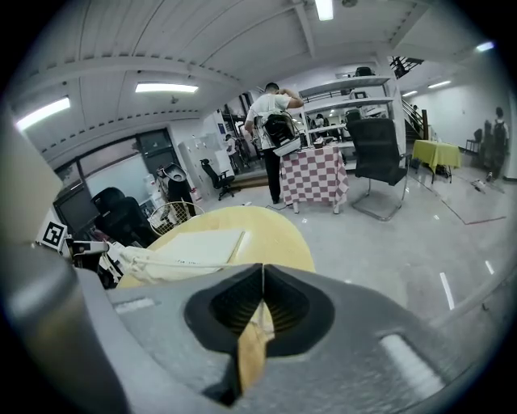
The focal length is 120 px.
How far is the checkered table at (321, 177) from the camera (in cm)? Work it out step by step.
Actual size ≈ 71.2 cm
Edges: (281, 179), (347, 177)
Apparent size = √((347 − 281)² + (179 − 177)²) = 66 px
Distance from the camera = focal length × actual size / apparent size = 120 × 71.2 / 66 = 129.5 cm
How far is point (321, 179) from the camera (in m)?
1.242
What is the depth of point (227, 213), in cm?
45.5
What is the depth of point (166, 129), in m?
2.950
